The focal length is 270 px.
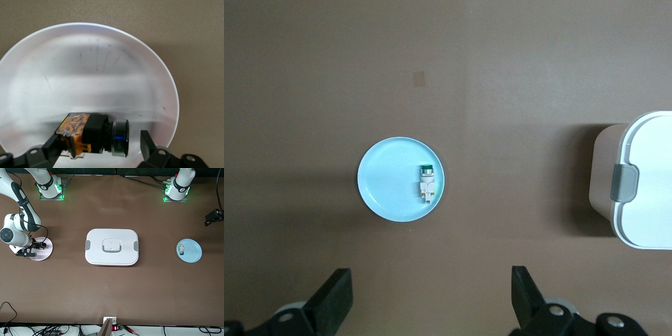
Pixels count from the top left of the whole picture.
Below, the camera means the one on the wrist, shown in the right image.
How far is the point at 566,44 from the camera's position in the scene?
1.835ft

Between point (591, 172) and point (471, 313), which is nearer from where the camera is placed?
point (591, 172)

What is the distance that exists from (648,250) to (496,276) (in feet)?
1.193

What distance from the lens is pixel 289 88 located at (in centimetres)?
56.0

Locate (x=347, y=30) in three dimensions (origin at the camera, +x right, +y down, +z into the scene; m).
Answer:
(-0.208, -0.283, 0.545)

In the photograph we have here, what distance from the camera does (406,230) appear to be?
0.614 m

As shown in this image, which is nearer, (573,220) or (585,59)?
(585,59)

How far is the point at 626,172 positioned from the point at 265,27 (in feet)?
2.400

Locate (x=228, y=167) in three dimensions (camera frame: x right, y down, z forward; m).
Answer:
(-0.481, -0.007, 0.582)

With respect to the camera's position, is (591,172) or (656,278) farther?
(656,278)

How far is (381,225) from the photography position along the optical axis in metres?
0.611

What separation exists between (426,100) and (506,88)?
170 millimetres

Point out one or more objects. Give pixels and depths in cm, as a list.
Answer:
- small white-and-green component (425,184): 56.4 cm
- light-blue plate (381,192): 59.4 cm

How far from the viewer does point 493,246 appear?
2.048 feet

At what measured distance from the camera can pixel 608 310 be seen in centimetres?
65.6

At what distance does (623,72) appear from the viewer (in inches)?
22.47

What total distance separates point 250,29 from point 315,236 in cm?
44.8

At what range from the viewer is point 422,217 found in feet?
2.000
